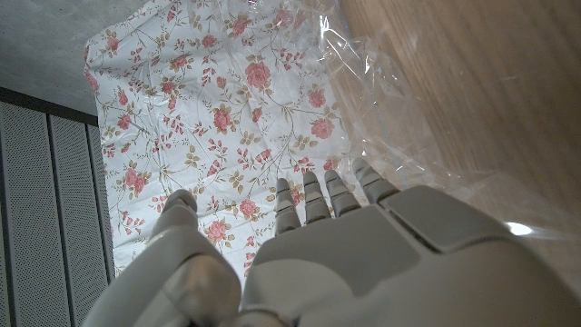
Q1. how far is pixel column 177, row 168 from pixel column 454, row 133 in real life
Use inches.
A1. 28.6 in

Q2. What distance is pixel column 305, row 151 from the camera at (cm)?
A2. 59.3 cm

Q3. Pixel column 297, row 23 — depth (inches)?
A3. 25.8 in

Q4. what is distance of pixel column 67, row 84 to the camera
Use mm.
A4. 1188 mm

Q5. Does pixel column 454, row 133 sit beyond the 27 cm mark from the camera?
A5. No

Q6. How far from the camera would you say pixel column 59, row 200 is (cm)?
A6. 116.8 cm

